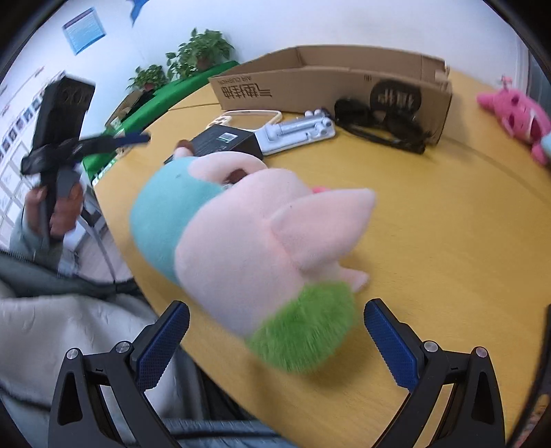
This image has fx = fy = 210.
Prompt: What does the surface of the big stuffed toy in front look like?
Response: It has a soft, fuzzy, plush surface.

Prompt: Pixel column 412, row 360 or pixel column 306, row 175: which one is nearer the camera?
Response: Pixel column 412, row 360 is closer to the camera.

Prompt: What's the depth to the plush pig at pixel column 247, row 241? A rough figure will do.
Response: Roughly 10 cm.

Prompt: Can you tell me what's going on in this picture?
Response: A gripper's dark fingers are near a colourful stuffed animal on a table, with a cardboard box and other items behind it.

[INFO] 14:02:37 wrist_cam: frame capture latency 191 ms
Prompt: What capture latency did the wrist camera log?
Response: The log gives a frame capture latency of 191 ms.

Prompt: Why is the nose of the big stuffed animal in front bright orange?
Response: It isn't orange; it's green.

